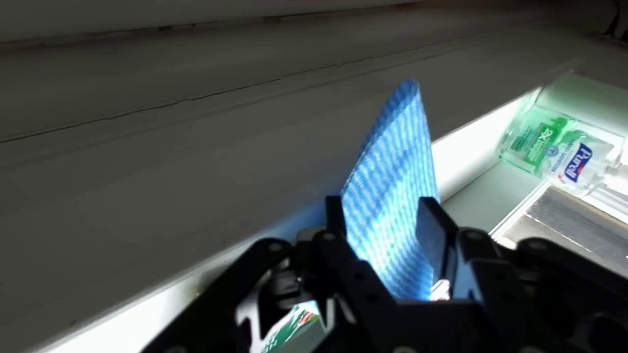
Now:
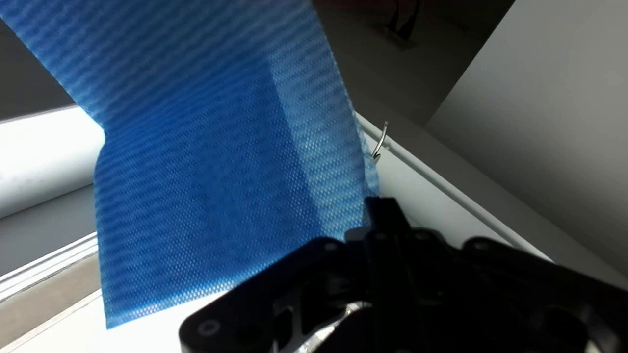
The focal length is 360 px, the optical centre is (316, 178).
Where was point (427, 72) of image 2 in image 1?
out of view
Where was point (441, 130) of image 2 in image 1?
out of view
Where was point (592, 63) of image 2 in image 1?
out of view
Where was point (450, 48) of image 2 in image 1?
out of view
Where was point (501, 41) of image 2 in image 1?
out of view
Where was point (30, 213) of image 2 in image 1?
hidden
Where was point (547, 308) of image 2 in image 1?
on the gripper
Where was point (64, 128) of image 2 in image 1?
[437, 158]
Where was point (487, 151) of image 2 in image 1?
out of view
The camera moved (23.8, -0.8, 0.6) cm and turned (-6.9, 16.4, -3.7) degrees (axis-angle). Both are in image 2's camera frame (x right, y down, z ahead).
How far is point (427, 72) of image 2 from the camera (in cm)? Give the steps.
In image 1: out of view, so can't triangulate
Depth ≈ 78.3 cm
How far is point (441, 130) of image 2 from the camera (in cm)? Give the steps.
In image 1: out of view, so can't triangulate
Depth ≈ 58.2 cm
